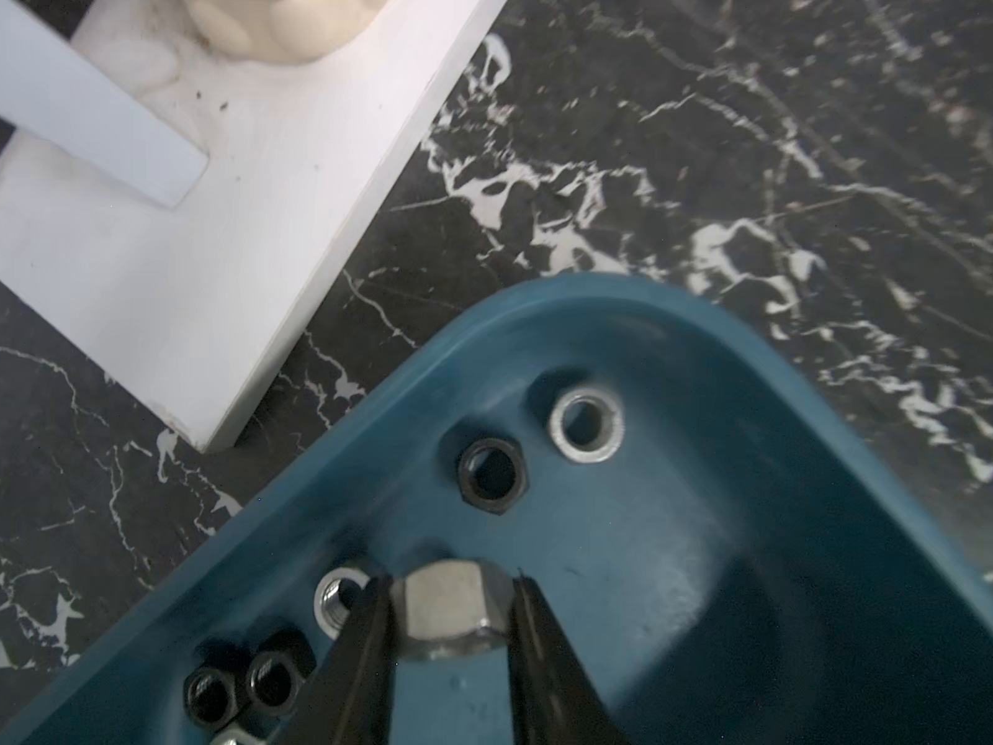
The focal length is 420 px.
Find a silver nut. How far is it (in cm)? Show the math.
Position in the image: (447, 613)
Edge pixels: (396, 616), (512, 600)
Apparent size = sqrt((512 - 396)^2 + (616 - 600)^2) = 117 px
Physical size ≈ 2.3 cm
Depth = focal length * physical size / apparent size = 420 * 2.3 / 117 = 8.3 cm
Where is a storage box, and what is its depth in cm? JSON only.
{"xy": [710, 482], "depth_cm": 14.2}
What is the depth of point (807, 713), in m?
0.130
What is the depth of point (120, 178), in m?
0.143
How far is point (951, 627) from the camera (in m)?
0.088
